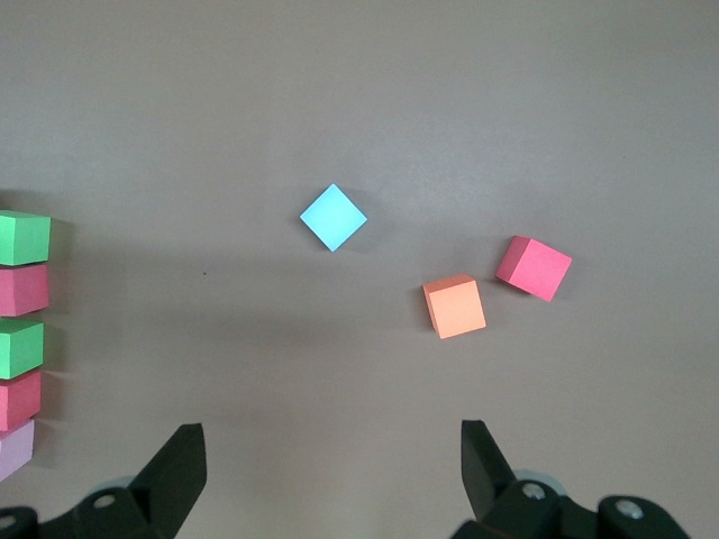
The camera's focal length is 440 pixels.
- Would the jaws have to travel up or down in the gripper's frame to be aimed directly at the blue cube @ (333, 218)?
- Up
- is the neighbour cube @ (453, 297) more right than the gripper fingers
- Yes
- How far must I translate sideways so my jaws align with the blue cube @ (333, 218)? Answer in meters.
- Left by 0.021 meters
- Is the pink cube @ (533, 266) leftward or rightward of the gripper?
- Right
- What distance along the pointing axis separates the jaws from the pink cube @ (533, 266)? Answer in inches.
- 15.0 inches
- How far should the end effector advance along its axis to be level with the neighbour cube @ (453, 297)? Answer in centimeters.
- 37.9 centimeters
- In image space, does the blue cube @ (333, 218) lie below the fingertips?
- No
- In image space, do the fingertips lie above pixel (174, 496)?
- Yes
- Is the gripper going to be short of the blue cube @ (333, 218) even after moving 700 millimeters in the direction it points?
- No
